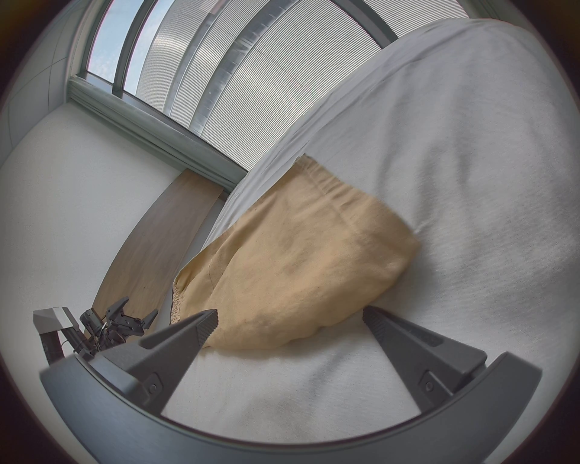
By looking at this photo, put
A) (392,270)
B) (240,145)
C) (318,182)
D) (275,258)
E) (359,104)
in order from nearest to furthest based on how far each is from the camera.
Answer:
1. (392,270)
2. (275,258)
3. (318,182)
4. (359,104)
5. (240,145)

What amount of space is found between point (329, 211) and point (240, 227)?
0.196m

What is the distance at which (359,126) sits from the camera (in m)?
0.184

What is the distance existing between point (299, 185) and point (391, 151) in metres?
0.124

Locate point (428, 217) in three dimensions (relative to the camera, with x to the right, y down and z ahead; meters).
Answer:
(0.077, -0.008, 0.069)

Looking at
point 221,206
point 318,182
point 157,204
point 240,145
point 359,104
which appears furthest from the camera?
point 221,206

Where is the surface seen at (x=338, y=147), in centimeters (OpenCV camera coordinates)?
(6.9, -11.9, 19.8)

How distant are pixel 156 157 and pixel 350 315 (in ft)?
5.634

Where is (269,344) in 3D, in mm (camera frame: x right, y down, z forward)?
(-15, 87, 105)

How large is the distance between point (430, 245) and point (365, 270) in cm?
3.7

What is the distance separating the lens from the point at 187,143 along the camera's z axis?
38.49 inches

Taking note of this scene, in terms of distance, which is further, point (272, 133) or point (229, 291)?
point (272, 133)

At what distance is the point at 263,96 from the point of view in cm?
82.1

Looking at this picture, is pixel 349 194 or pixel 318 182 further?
pixel 318 182

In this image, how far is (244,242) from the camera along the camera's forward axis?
0.832 feet

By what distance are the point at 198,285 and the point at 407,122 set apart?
0.399m

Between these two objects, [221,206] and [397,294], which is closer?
[397,294]

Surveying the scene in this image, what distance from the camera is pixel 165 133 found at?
87.9 centimetres

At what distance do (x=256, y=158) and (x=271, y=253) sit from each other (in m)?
1.225

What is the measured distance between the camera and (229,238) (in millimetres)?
276

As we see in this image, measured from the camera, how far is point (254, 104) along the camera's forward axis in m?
0.871

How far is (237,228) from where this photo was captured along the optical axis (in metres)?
0.278

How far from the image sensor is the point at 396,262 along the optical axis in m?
0.066
